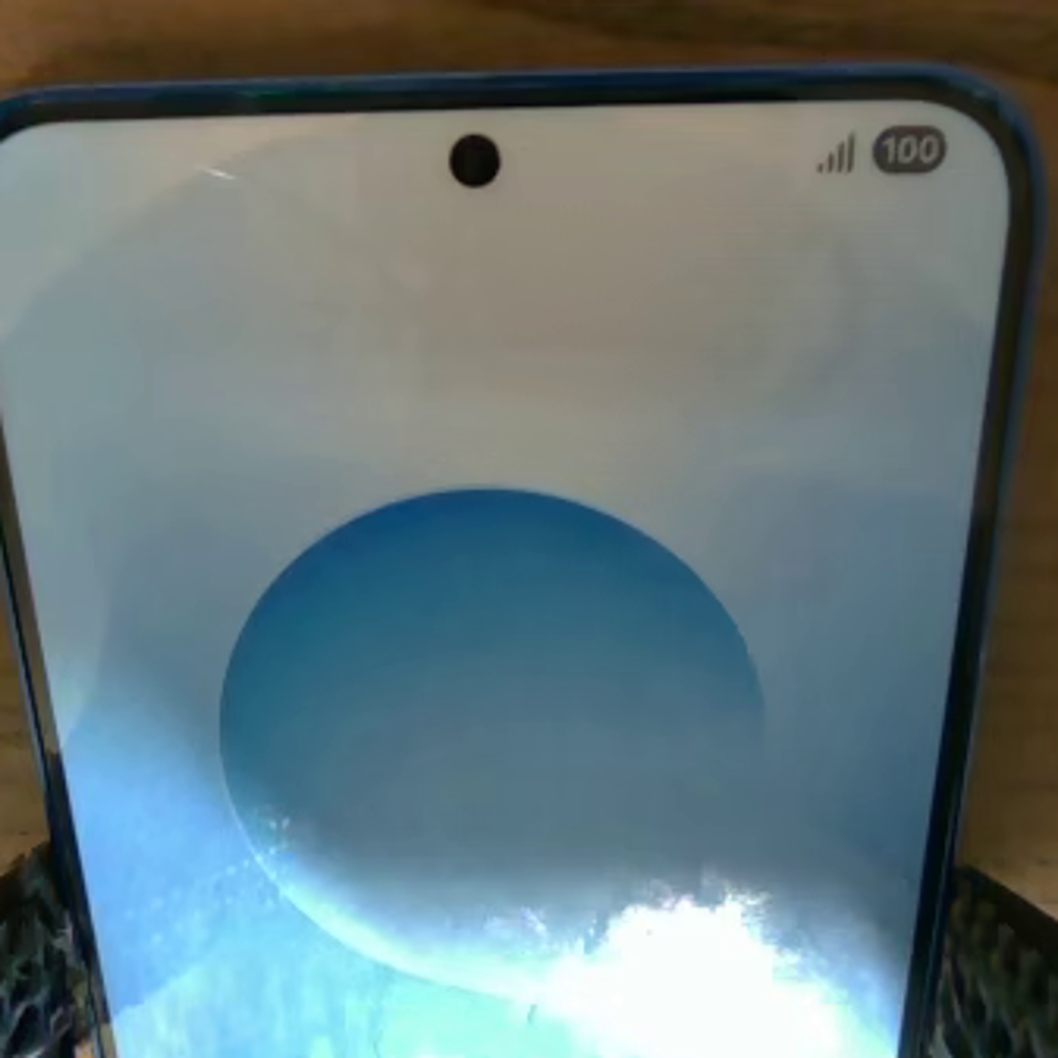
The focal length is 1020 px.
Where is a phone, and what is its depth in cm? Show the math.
Location: (491, 375)
Edge pixels: (9, 602), (982, 597)
Span in pixels = sqrt((982 - 9)**2 + (602 - 597)**2) = 973 px
Real span ~ 7.6 cm
Distance from the camera = focal length * real span / span in pixels = 1020 * 7.6 / 973 = 8.0 cm
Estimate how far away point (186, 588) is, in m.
0.08
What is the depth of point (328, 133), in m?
0.07
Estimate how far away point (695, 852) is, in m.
0.08
